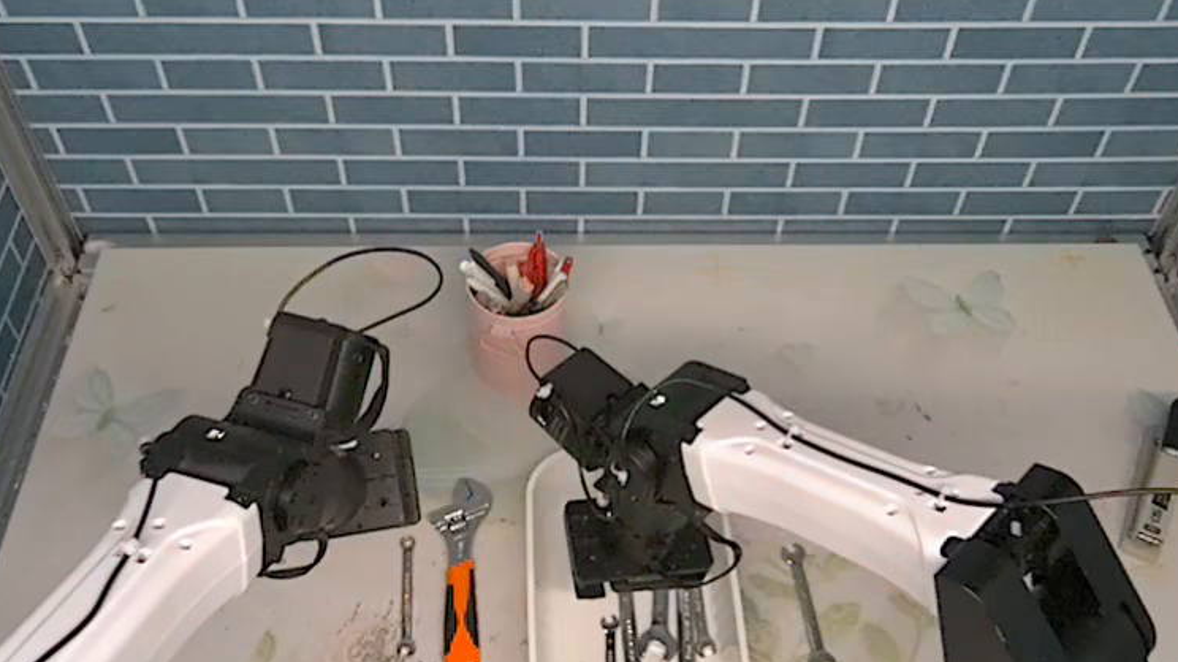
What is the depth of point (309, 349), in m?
0.666
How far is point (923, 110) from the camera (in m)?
1.138
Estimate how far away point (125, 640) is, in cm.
50.0
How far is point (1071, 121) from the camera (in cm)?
115.5
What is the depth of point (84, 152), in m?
1.177
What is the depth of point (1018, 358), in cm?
115.2
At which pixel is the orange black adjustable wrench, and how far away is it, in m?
(471, 502), 1.017 m
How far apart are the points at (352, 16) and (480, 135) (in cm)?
17.4
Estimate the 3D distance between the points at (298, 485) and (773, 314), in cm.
65.7
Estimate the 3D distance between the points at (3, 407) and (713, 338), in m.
0.708
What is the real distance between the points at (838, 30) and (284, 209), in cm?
59.8
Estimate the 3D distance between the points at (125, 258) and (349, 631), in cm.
51.9
